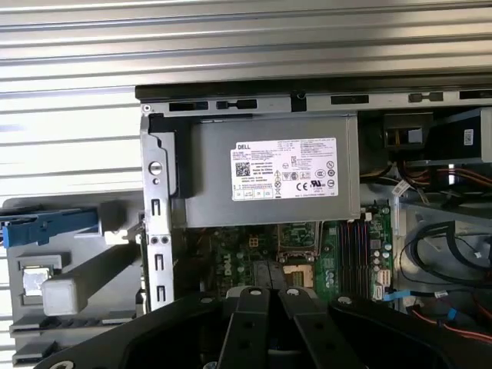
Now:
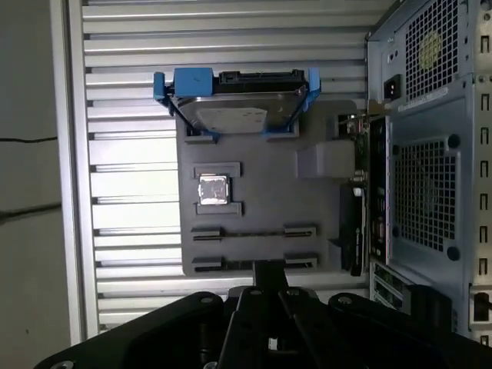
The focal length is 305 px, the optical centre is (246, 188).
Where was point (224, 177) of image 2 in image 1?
[47, 270]
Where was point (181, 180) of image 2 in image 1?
[10, 271]
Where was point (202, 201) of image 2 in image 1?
[27, 293]
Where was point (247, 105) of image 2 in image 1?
out of view
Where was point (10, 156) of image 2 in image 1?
out of view
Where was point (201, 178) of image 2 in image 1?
[25, 271]
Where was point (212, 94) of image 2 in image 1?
out of view
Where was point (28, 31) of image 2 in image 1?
out of view
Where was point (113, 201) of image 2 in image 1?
out of view
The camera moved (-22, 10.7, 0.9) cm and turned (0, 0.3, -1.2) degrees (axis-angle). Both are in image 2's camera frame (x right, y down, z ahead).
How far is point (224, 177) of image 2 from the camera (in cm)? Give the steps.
In image 1: (47, 270)
Lens distortion: small
With the camera's turn undone = (47, 270) rotated by (0, -0.3, 1.2) degrees = (43, 266)
Parallax in x = 43 - 224 = -181 px
Pixels from centre = 43 - 246 = -203 px
Depth = (focal length · move right - pixels from centre · move ahead) / parallax = (305 · (-22) - (-203) · 0.9) / (-181) = (-6710 - (-182.7)) / (-181) = -6527.3 / (-181) = 36.1 cm
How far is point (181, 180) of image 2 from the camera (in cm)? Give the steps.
In image 1: (10, 271)
Lens distortion: small
With the camera's turn undone = (10, 271) rotated by (0, -0.3, 1.2) degrees = (6, 266)
Parallax in x = 6 - 181 = -175 px
Pixels from centre = 6 - 246 = -240 px
Depth = (focal length · move right - pixels from centre · move ahead) / parallax = (305 · (-22) - (-240) · 0.9) / (-175) = (-6710 - (-216)) / (-175) = -6494 / (-175) = 37.1 cm
